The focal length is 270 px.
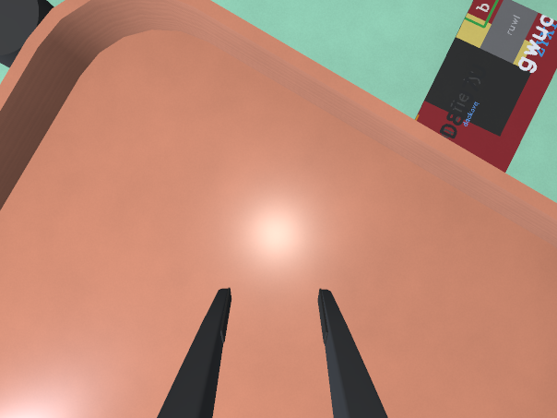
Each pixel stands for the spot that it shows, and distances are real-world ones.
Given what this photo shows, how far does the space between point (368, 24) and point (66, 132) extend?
170 mm

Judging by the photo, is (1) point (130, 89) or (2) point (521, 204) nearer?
(2) point (521, 204)

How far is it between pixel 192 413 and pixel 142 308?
0.284 feet

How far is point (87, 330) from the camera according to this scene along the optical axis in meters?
0.143

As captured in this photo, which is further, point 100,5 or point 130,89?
point 130,89

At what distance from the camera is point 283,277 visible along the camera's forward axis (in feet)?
0.464

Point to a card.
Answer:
(494, 77)

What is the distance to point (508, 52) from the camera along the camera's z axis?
5.65 inches

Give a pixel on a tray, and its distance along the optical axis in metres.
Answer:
(266, 202), 0.142 metres

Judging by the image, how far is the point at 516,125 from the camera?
14.3cm

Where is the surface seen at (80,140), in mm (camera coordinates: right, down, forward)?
(-104, -36, 144)

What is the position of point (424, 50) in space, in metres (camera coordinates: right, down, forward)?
(0.077, -0.084, 0.145)

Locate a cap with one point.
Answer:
(9, 20)

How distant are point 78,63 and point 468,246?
0.220 m

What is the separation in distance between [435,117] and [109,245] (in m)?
0.184

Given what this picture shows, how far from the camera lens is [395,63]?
0.476ft

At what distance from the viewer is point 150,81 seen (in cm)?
14.4

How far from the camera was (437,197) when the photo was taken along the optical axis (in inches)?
5.54

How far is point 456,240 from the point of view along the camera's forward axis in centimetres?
14.0
